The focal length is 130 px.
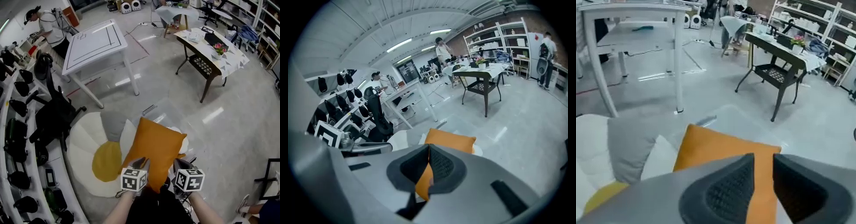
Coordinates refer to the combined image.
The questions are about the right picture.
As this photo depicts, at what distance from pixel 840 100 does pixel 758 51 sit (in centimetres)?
222.8

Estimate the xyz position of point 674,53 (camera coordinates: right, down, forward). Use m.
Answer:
(-0.278, -0.358, 0.796)

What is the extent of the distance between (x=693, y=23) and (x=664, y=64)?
2562 mm

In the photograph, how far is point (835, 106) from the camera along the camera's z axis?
1522 millimetres

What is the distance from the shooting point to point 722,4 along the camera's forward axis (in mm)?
1871

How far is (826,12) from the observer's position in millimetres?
1839

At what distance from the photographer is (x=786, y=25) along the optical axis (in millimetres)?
2949

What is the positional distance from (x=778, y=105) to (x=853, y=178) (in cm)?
115.3

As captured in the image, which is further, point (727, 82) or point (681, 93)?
point (727, 82)

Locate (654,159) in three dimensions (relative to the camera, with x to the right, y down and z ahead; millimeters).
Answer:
(-271, 208, 578)

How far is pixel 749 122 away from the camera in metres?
0.773

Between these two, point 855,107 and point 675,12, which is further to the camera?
point 855,107

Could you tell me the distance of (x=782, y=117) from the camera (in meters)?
1.224

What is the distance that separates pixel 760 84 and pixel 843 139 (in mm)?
1294

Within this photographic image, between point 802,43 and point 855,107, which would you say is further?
point 855,107

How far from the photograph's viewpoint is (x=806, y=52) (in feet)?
3.386

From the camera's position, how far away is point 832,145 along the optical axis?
0.964 m

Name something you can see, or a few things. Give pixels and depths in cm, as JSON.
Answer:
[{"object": "orange pillow", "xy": [715, 146], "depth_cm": 49.1}]
